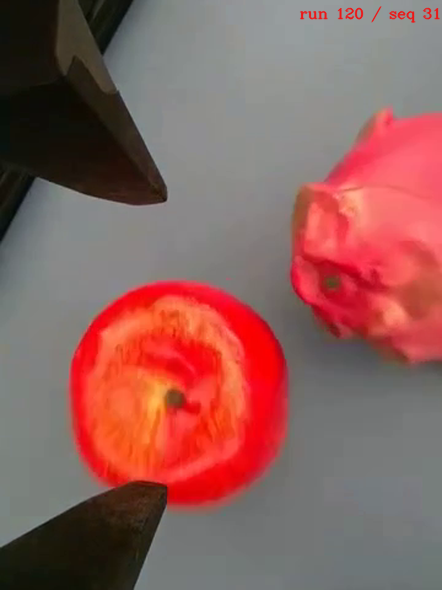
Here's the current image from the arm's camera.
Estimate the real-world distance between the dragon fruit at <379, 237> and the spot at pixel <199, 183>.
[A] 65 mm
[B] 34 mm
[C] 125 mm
C
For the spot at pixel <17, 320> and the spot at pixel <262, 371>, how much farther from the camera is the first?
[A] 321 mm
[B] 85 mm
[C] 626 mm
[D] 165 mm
B
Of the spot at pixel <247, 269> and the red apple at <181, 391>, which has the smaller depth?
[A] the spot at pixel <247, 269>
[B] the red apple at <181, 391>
B
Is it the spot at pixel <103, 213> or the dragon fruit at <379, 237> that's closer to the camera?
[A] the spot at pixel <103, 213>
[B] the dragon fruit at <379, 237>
B
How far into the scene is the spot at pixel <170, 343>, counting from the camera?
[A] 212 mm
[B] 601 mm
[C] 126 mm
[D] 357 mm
C
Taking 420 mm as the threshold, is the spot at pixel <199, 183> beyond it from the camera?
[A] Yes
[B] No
B
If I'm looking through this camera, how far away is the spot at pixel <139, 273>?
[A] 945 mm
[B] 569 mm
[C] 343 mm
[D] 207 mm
D
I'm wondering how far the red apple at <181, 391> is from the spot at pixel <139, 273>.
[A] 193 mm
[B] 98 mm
B
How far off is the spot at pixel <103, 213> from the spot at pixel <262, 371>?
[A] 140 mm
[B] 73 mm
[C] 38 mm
A
